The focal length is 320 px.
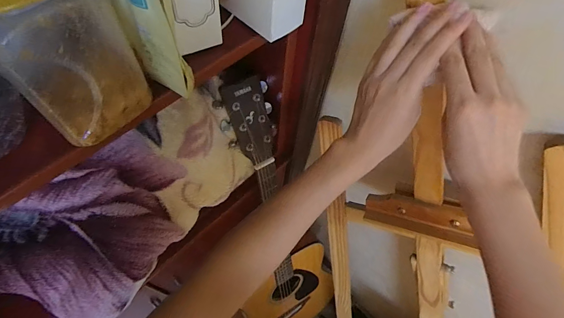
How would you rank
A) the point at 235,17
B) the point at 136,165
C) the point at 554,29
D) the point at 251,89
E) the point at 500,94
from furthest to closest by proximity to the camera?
1. the point at 251,89
2. the point at 136,165
3. the point at 235,17
4. the point at 554,29
5. the point at 500,94

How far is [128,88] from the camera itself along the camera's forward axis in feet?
0.995

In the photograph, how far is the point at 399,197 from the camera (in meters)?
0.511

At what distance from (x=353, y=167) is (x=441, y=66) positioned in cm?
12.5

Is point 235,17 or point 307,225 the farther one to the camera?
point 235,17

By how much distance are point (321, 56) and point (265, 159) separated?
0.750 feet

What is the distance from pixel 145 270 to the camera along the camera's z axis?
1.763 feet

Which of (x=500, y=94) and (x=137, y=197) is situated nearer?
(x=500, y=94)

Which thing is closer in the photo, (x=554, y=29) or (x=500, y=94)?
(x=500, y=94)

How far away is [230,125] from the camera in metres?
0.585

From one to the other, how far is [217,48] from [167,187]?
0.905ft

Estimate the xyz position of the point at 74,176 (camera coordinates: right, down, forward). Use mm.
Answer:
(-312, 26, 462)

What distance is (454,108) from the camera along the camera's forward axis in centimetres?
28.0

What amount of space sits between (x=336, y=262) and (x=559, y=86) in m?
0.519

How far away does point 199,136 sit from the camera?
50.7 cm

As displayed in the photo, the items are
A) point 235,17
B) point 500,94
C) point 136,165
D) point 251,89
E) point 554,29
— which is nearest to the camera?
point 500,94

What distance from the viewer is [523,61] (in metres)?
0.331

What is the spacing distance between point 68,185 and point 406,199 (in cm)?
51.4

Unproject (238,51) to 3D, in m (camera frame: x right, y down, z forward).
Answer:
(-0.056, -0.135, 0.392)

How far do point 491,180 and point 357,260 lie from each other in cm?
78.4

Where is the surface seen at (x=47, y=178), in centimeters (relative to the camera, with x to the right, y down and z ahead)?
(-23.7, 1.9, 30.9)

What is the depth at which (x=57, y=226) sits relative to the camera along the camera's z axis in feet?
1.632

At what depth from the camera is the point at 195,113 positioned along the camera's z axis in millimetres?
502
